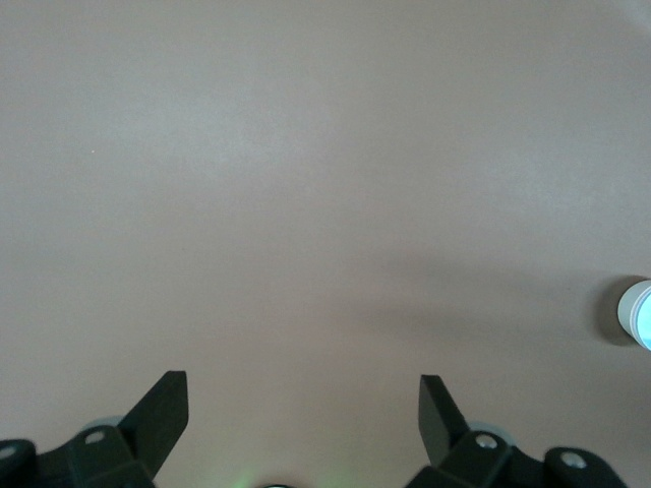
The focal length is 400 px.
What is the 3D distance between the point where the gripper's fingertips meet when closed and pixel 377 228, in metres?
0.49

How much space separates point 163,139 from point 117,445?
59.6 centimetres

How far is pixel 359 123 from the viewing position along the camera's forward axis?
61.5 centimetres

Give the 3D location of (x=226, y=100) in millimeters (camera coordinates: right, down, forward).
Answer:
(-160, -231, 613)

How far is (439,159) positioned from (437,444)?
0.55 metres

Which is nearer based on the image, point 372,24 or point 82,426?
point 372,24

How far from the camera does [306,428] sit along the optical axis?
67.8cm

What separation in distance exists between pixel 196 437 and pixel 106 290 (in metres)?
0.30

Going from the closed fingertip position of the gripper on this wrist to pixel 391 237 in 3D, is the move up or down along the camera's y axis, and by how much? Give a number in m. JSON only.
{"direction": "up", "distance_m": 0.080}

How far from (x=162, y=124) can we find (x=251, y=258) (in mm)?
254

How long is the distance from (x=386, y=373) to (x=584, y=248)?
38.3 centimetres

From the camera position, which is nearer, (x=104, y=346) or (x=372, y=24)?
(x=372, y=24)

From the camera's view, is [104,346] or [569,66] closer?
[569,66]

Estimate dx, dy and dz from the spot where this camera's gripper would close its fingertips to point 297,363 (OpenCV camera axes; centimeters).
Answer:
(-4.2, 13.2, 50.0)

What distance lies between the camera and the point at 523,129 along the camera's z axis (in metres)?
0.61

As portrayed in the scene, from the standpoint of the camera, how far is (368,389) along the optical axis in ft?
2.19

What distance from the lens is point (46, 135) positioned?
0.62 m

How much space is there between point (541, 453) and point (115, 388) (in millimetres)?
745

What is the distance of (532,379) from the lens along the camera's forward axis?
663 millimetres

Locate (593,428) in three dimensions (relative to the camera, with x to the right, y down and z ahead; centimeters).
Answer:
(45.5, 31.0, 67.1)

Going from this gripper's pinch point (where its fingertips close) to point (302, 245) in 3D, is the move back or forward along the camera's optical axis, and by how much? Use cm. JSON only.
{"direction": "forward", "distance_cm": 47.5}

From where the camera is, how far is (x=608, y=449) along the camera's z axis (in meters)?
0.68

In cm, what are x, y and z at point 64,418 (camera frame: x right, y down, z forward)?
(-45.9, 29.6, 67.9)

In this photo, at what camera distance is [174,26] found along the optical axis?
1.967 feet

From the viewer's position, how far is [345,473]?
0.69 m
